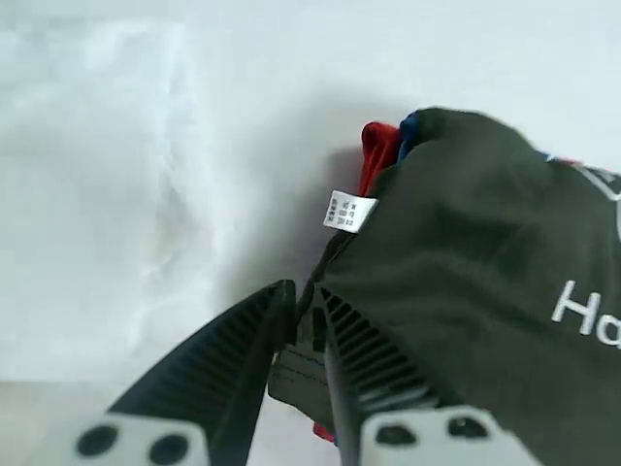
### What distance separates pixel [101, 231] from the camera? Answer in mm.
Looks like 214 millimeters.

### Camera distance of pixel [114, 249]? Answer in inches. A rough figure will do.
Roughly 8 inches.

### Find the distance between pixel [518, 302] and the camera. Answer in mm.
Somewhere near 179 millimeters.

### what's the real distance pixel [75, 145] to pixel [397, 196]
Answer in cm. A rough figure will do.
Looks like 16 centimeters.

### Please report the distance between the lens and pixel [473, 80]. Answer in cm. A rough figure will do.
Its depth is about 27 centimeters.

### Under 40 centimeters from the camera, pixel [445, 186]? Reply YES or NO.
YES

